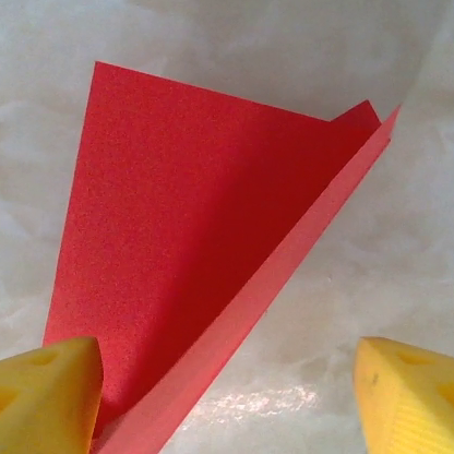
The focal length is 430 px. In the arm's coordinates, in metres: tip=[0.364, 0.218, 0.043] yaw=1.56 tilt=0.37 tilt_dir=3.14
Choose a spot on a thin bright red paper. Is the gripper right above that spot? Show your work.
Thin bright red paper: pixel (207, 191)
Where the gripper would land: (228, 327)
Error right in the image ≈ -0.005 m
Error up in the image ≈ 0.035 m
Image right, in the arm's axes = (cos(yaw), sin(yaw)) = (cos(1.56), sin(1.56)) = (0.011, 1.000)
Image up, in the arm's axes = (-sin(yaw), cos(yaw)) = (-1.000, 0.011)
Move = error right × image right + error up × image up = -0.005 × (0.011, 1.000) + 0.035 × (-1.000, 0.011) = (-0.035, -0.005) m
Goal = tip + move = (0.364, 0.218) + (-0.035, -0.005) = (0.329, 0.213) m
Length of the move = √((-0.035)² + (-0.005)²) = 0.035 m
Lined up (within 0.02 m)? 0.035 ≥ 0.02, so no
